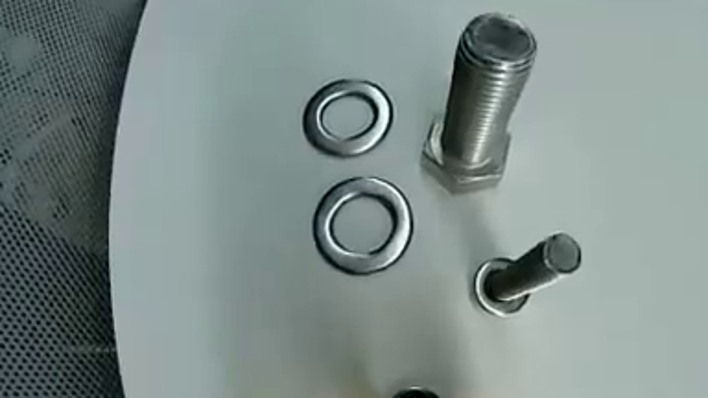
the thick threaded bolt at (489, 94) width, estimated: 1.8 centimetres
sensor-to-thick threaded bolt at (489, 94) distance: 9.2 centimetres
larger camera distance the white table at (672, 76) or the thinner bolt at (522, 275): the white table
